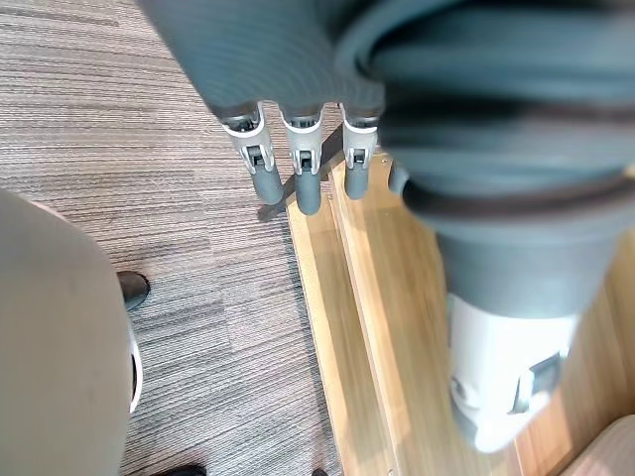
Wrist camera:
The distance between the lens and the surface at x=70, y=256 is 168 millimetres.
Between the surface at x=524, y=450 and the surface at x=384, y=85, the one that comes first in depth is the surface at x=384, y=85.
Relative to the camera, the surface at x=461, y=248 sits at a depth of 62 millimetres.
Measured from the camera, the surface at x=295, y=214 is 525 millimetres away.
